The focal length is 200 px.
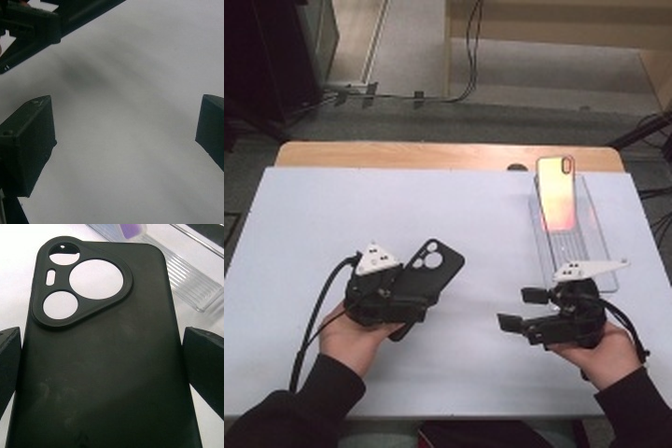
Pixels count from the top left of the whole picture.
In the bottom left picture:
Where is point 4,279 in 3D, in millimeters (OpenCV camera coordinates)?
(-126, -66, 219)

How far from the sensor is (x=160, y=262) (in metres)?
0.121

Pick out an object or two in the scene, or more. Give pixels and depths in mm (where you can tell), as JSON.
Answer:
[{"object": "clear ribbed stand", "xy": [204, 275]}, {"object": "case", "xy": [102, 340], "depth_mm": 96}]

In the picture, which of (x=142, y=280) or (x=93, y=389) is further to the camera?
(x=142, y=280)

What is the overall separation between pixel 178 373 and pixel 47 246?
0.099 m

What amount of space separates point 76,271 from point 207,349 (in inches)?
8.67

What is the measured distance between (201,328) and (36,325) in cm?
23.6

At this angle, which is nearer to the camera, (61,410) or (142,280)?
(61,410)

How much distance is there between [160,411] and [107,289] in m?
0.203

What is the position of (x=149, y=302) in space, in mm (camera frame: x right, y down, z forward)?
(18, -17, 106)

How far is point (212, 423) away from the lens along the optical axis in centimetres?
20.3

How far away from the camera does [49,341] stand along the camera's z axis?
93mm

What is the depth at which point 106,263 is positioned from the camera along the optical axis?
0.300 metres

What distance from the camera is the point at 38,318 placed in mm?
93

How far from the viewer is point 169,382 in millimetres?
93

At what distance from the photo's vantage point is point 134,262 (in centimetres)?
11.8

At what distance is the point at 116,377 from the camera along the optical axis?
3.55 inches

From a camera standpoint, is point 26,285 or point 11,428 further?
point 26,285
